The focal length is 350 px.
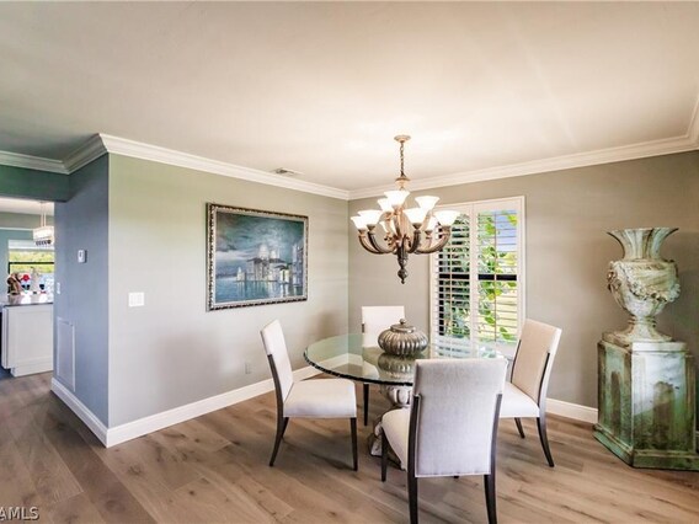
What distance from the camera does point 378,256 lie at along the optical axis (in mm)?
4604

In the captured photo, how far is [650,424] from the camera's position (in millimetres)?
2519

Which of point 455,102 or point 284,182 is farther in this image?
point 284,182

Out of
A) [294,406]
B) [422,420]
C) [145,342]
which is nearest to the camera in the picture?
[422,420]

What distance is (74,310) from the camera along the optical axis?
3332 mm

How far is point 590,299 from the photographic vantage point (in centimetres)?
318

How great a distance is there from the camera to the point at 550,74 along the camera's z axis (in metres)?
1.84

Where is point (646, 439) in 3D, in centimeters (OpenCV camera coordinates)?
(210, 126, 252)

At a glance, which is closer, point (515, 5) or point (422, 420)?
point (515, 5)

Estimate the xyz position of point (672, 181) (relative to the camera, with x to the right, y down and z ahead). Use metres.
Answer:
(2.60, -0.65, 2.87)

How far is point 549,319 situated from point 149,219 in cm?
376

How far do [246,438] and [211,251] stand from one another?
1715mm

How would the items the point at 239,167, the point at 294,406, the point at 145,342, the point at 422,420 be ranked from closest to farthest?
1. the point at 422,420
2. the point at 294,406
3. the point at 145,342
4. the point at 239,167

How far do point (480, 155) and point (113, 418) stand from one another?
12.6 ft

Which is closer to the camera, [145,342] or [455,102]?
[455,102]

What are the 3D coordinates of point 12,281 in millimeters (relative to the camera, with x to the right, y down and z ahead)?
(-5729, 323, 5895)

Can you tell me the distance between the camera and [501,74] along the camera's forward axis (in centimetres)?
184

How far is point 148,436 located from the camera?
2.92m

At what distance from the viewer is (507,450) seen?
2.71 m

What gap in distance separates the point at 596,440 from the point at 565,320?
39.5 inches

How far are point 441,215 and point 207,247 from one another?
7.31ft

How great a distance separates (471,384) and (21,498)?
278 cm

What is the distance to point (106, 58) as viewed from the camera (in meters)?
1.67
